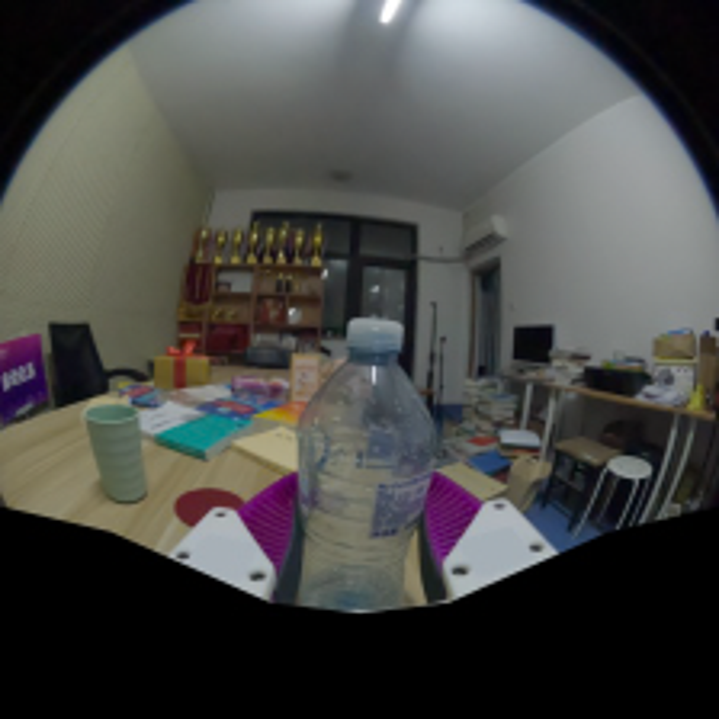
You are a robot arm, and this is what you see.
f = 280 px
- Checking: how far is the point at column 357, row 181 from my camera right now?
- 312 cm
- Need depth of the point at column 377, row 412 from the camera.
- 9 cm
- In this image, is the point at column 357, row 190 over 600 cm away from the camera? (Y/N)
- N
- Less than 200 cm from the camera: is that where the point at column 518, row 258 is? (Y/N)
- N
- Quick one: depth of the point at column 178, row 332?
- 302 cm
